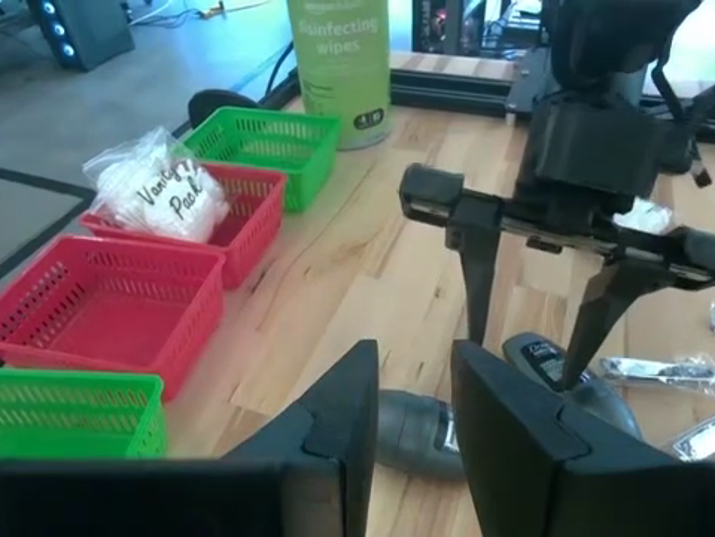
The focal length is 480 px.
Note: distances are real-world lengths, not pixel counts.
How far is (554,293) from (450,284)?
0.086 meters

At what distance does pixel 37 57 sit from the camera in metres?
3.473

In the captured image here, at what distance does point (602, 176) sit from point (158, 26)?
4.353m

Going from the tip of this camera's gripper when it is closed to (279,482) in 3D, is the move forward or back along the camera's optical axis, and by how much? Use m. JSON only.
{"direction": "back", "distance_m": 0.075}

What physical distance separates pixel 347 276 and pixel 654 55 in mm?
274

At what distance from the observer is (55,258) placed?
1.308ft

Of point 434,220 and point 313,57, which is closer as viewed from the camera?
point 434,220

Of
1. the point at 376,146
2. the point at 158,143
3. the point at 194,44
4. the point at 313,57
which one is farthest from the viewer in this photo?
the point at 194,44

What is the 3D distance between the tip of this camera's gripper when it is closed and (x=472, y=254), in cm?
16.5

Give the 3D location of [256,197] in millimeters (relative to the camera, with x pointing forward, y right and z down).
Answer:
(473, -97, -68)

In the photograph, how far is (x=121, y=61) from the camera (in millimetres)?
3324

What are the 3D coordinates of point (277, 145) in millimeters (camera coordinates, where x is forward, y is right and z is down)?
(562, -91, -142)

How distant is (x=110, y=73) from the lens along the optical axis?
3.179 meters

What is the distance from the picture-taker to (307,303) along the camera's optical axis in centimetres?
40.7

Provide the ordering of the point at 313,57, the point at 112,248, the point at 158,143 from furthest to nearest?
the point at 313,57 > the point at 158,143 > the point at 112,248

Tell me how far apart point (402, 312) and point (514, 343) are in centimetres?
9.4

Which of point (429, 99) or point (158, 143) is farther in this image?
point (429, 99)

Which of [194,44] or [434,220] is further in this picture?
[194,44]

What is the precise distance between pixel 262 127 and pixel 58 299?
0.917 ft

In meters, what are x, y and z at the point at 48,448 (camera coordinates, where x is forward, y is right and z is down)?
(0.327, -0.207, 0.120)

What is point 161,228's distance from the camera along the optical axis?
415 mm

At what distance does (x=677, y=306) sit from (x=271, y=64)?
3.129 m

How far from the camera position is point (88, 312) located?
0.417 metres

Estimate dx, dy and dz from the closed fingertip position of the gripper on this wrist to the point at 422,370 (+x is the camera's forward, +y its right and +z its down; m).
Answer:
(0.241, 0.033, 0.054)

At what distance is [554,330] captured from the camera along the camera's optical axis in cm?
36.5

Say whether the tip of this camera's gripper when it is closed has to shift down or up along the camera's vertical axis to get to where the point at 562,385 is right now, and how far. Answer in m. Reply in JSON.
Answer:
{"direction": "down", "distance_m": 0.051}

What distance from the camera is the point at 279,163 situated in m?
0.562
